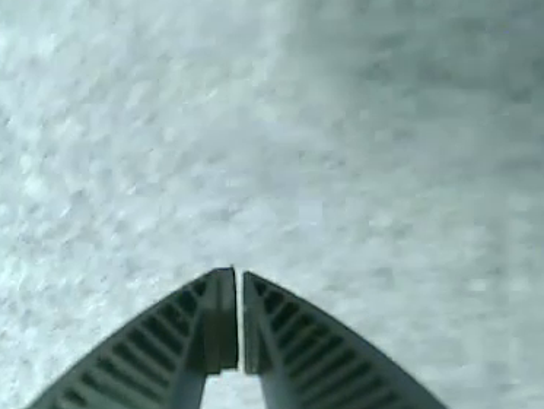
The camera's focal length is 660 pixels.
What's the depth to the spot at 360,127?
=> Roughly 18.2 centimeters.
What distance is the spot at 355,360 from the camera at?
=> Roughly 10.5 centimeters.
camera distance: the spot at 184,304 less than the spot at 280,43?
=> yep
Along the viewing direction, how far away is the spot at 435,133?
=> About 18.0 centimeters.
is the spot at 105,114 closer than 47 centimeters to the camera
=> yep
What's the straight distance from the spot at 184,304 over to the spot at 171,139?
=> About 7.8 centimeters.
